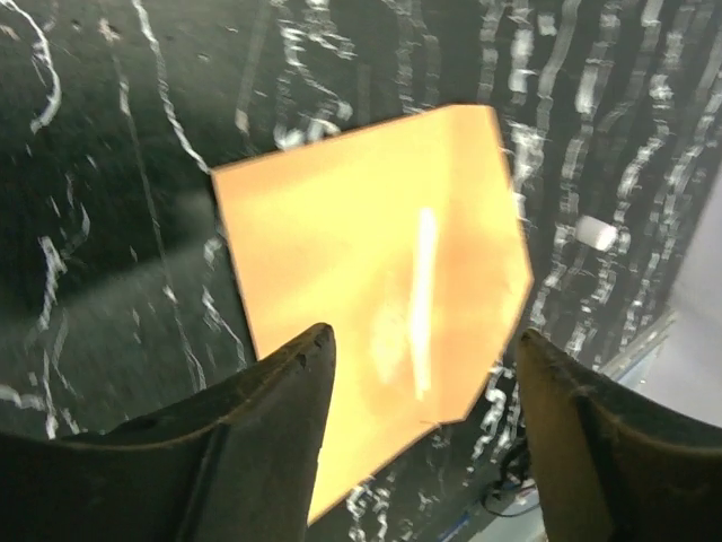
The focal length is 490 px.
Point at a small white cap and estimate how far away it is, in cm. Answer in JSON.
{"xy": [597, 234], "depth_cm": 35.4}
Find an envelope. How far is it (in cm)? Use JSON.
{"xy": [371, 220], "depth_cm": 21.3}
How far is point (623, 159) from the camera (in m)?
0.367
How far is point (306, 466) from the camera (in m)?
0.120
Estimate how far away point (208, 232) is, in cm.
16.5
